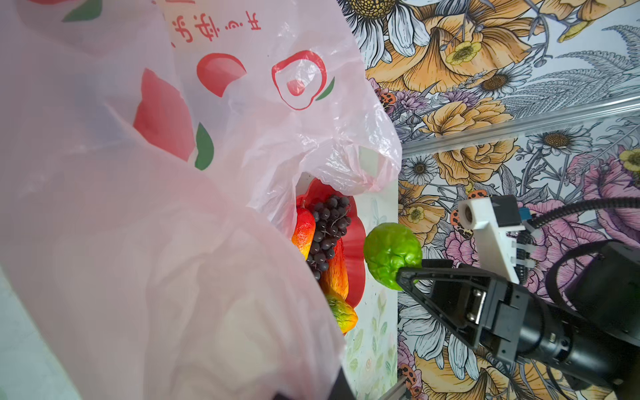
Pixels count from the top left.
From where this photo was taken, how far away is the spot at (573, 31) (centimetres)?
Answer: Looks like 44.3 centimeters.
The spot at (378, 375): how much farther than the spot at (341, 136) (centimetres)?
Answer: 32.1 centimeters farther.
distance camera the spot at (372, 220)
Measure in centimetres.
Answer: 63.1 centimeters from the camera.
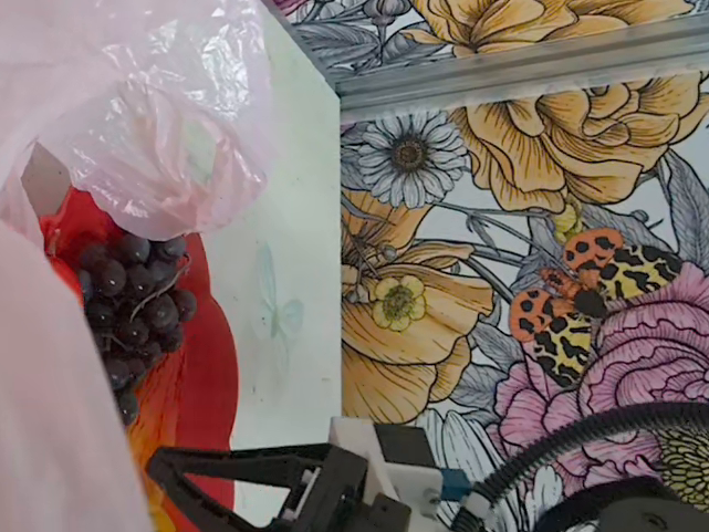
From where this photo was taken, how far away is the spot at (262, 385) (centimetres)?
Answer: Looks like 68.9 centimeters.
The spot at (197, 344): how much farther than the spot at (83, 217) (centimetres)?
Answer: 10.5 centimeters farther.
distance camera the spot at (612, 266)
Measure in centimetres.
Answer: 90.3 centimeters from the camera.
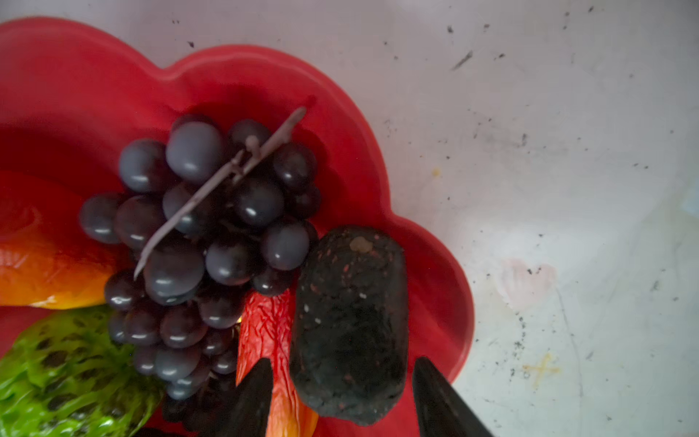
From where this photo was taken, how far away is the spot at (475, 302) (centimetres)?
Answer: Looks like 15.6 centimeters.
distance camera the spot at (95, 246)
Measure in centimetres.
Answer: 10.9 centimeters from the camera.
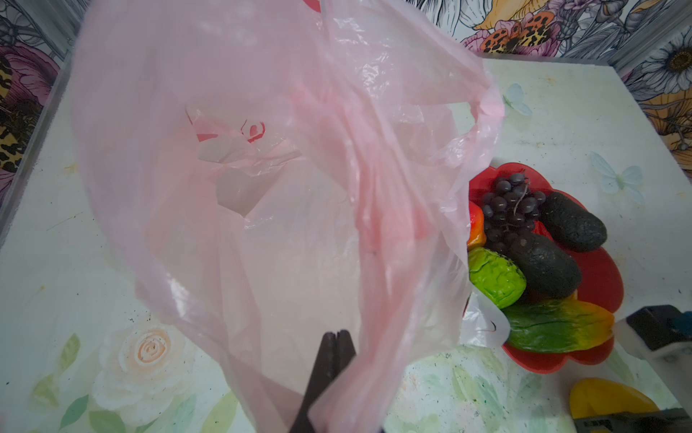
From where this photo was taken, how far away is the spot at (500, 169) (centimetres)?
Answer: Looks like 36.1 centimeters.
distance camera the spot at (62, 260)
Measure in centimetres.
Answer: 28.9 centimeters from the camera.
